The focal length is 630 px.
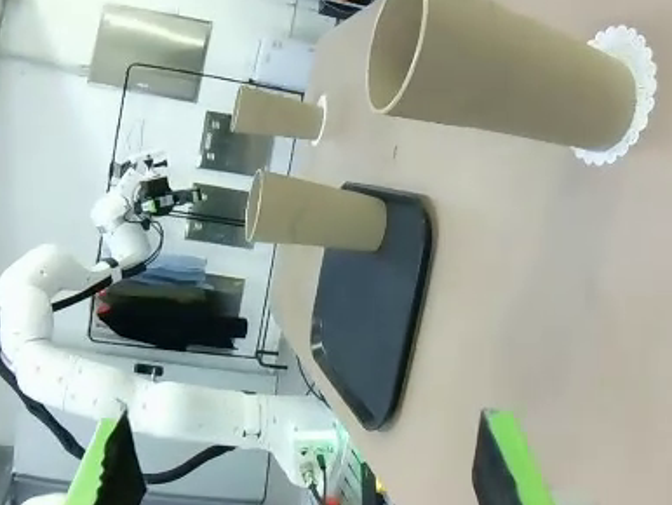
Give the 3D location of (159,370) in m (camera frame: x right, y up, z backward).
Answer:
(-1.322, -0.886, -4.564)

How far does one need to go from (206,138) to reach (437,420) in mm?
4524

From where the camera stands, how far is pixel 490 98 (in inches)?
13.42

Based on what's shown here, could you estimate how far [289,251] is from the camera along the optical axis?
1.234 m

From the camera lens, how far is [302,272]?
1.116 m

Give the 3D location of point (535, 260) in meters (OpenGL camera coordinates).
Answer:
(0.149, -0.006, -0.457)

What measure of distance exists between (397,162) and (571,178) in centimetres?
34.3

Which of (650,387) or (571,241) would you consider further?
(571,241)

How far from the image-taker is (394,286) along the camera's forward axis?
70.3cm

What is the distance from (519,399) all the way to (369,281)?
13.85 inches

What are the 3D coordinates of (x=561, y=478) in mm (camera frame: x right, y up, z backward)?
(151, -149, -385)

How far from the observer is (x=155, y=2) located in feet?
15.354

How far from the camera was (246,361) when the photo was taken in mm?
4768

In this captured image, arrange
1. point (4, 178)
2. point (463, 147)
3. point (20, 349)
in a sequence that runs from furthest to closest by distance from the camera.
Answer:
point (4, 178), point (20, 349), point (463, 147)

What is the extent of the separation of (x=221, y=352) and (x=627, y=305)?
4532mm

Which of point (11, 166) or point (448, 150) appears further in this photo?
point (11, 166)

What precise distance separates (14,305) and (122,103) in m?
3.882

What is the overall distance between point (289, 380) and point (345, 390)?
3867mm

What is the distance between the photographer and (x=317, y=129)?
114.0 cm

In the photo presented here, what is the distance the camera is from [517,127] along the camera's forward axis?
0.368 m

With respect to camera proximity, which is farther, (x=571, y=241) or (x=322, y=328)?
(x=322, y=328)

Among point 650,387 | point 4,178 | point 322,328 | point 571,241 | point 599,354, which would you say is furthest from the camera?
point 4,178

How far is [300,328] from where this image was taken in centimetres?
108.1
